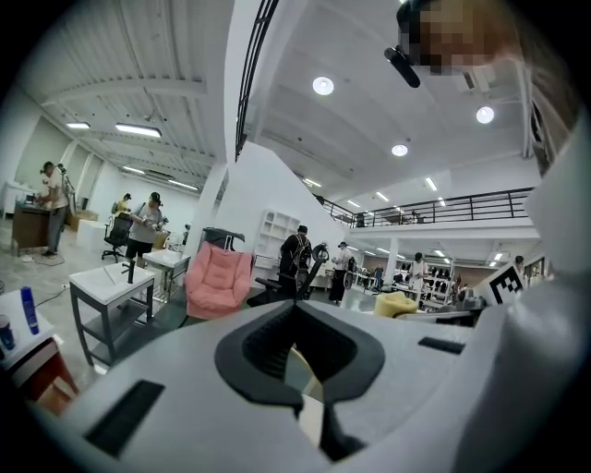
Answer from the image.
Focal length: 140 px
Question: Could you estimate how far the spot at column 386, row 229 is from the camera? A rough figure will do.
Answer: 511 cm

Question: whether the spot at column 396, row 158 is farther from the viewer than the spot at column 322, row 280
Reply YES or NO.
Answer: YES

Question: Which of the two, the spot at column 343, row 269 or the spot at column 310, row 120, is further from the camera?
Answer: the spot at column 310, row 120

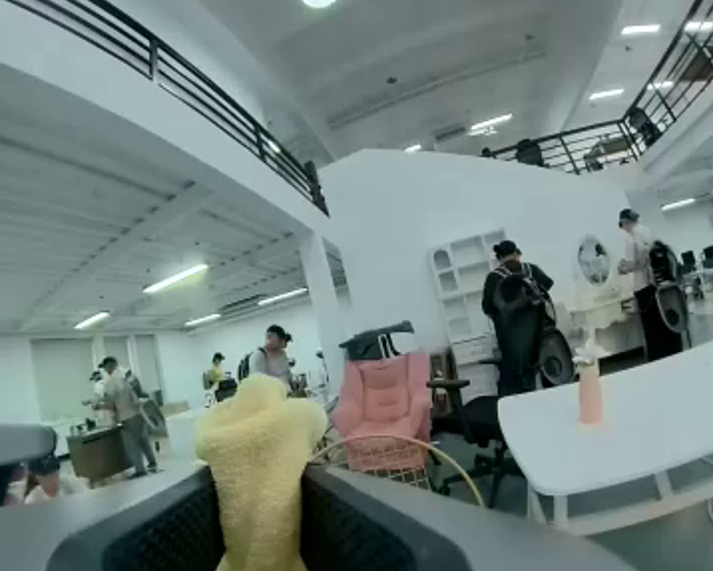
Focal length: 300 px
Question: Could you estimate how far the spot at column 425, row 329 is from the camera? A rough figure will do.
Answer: 394 cm

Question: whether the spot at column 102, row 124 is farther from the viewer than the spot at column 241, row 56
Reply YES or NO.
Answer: NO

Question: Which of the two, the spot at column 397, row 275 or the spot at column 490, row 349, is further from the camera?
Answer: the spot at column 397, row 275

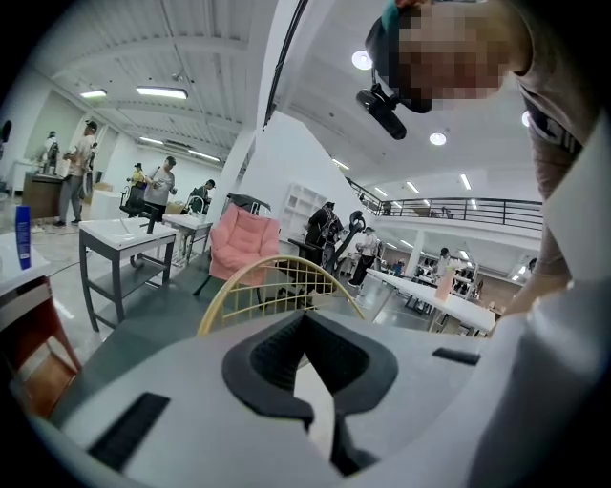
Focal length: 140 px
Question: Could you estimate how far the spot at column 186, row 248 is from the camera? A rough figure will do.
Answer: 167 cm

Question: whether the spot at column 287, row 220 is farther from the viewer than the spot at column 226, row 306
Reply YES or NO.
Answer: YES

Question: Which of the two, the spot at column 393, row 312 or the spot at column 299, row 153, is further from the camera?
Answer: the spot at column 299, row 153

